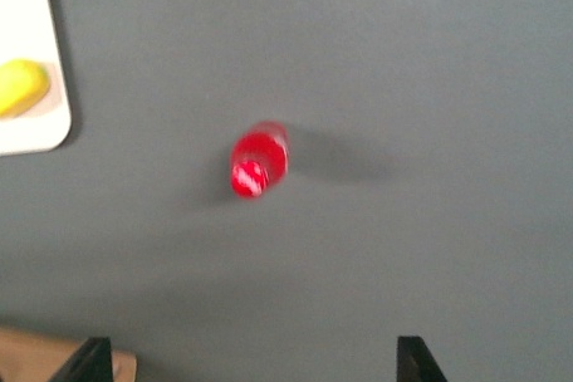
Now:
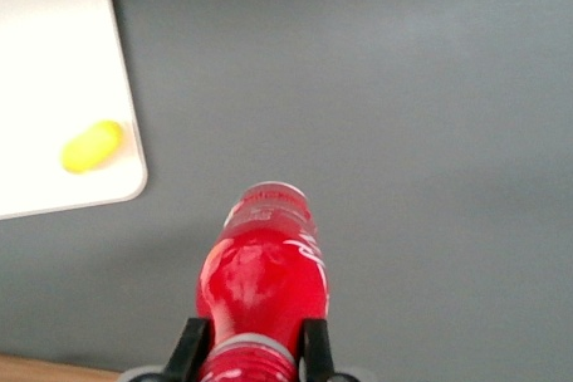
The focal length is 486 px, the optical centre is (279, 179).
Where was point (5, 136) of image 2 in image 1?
out of view
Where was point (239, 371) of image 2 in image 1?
moved
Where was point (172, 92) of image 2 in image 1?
[101, 32]
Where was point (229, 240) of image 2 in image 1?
moved
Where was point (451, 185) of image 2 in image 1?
[405, 151]
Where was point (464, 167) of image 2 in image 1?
[420, 131]
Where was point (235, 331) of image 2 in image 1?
moved
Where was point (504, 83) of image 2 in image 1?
[469, 37]
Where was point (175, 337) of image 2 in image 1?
[101, 302]
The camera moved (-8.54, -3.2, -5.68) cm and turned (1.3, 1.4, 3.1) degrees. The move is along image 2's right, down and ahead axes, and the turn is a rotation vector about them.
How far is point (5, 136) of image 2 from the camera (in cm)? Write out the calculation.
Same point in image 1: out of view, so can't triangulate
Depth by eye ≈ 58.3 cm
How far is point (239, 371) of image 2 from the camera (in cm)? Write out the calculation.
Same point in image 1: it moved, so can't triangulate
Depth by eye ≈ 11.4 cm
